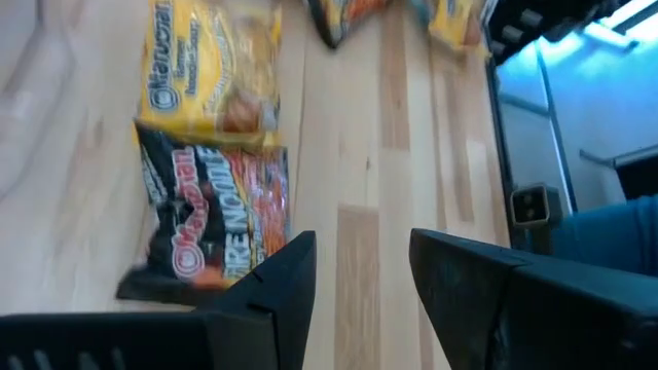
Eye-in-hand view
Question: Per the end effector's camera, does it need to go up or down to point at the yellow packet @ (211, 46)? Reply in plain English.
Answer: In image space, the end effector points at the yellow packet @ (211, 46) after moving up.

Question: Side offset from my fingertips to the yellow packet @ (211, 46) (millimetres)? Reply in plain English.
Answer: Measured sideways from the fingers, the position of the yellow packet @ (211, 46) is 114 mm left.

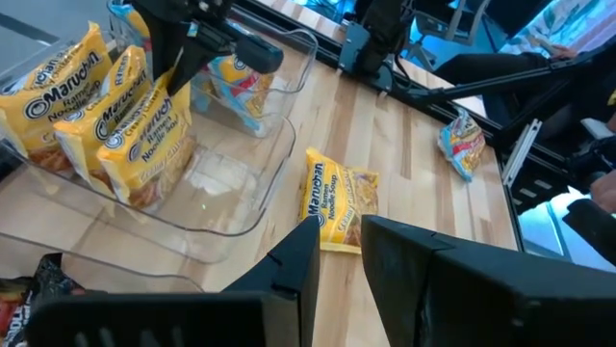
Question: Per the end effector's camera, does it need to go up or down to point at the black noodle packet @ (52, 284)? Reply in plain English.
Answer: In image space, the end effector points at the black noodle packet @ (52, 284) after moving down.

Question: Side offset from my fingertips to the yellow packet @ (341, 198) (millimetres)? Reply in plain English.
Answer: Measured sideways from the fingers, the position of the yellow packet @ (341, 198) is 31 mm right.

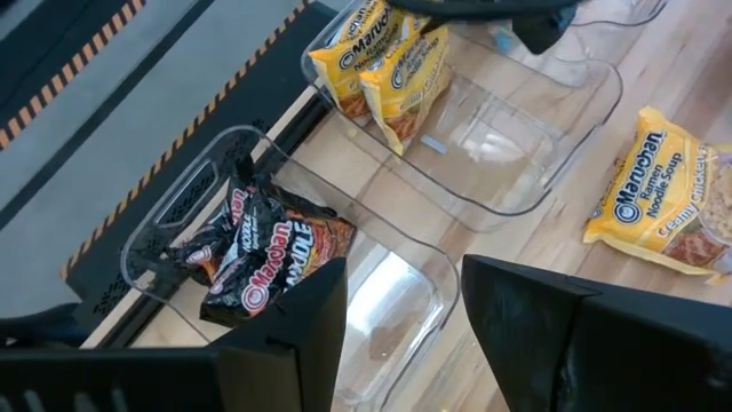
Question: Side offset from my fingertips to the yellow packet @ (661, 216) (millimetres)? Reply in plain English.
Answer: Measured sideways from the fingers, the position of the yellow packet @ (661, 216) is 259 mm right.

